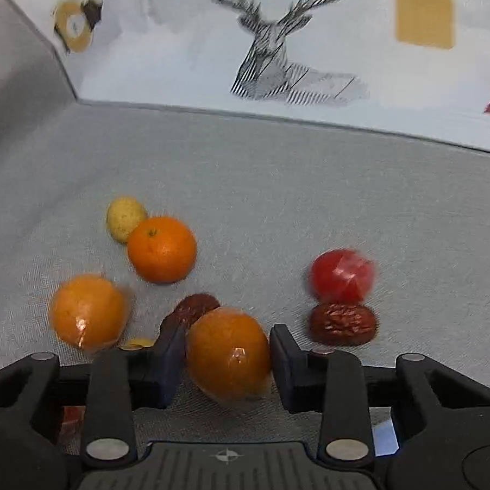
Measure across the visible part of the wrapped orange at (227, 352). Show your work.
Real size ≈ 3.4 cm
Opposite edges: (225, 307), (231, 402)
Apparent size = √((231 - 225)² + (402 - 307)²) = 95 px
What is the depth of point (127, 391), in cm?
7.8
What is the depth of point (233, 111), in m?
0.338
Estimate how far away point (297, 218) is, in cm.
24.7
